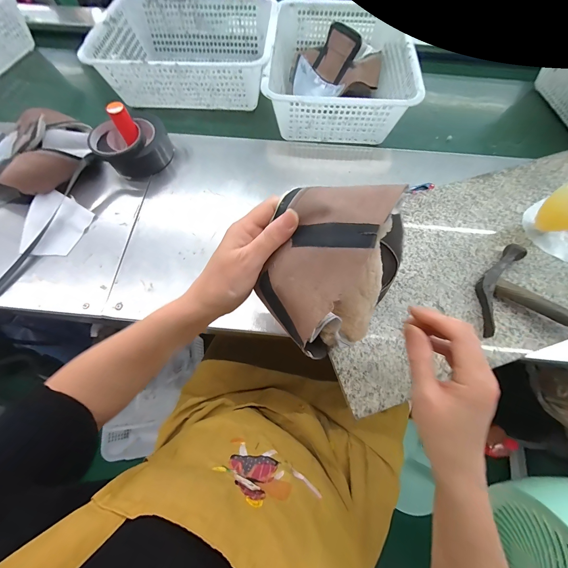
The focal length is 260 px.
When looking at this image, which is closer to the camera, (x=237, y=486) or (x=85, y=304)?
(x=237, y=486)

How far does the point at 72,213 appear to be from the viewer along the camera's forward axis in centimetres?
46.3

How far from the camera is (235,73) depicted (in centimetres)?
52.8

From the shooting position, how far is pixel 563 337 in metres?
0.38

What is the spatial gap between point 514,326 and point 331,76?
2.115 feet

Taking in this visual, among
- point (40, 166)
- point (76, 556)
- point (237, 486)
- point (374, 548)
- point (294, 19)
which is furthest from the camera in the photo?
point (294, 19)

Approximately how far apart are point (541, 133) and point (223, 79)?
2.450ft

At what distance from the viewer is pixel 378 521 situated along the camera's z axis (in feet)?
1.38

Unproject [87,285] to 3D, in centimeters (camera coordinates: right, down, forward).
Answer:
(-32.2, 0.3, 42.5)

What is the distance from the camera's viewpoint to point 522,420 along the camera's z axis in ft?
2.78

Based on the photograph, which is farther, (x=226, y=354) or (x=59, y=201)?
(x=226, y=354)

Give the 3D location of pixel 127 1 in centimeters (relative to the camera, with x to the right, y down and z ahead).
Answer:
(-38.5, -69.4, 62.8)

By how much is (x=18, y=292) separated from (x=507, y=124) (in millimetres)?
1111

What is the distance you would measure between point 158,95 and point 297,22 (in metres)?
0.39

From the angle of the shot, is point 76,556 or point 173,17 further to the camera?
point 173,17

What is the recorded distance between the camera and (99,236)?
0.45 meters

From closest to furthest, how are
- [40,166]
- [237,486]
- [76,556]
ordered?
[76,556] < [237,486] < [40,166]

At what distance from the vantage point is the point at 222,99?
1.967 feet

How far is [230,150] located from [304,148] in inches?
6.21

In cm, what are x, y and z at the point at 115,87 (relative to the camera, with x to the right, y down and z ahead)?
(-38.2, -44.4, 58.2)

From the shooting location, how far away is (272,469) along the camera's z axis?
0.29m

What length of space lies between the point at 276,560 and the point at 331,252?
0.709ft

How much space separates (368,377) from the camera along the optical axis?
0.36 meters
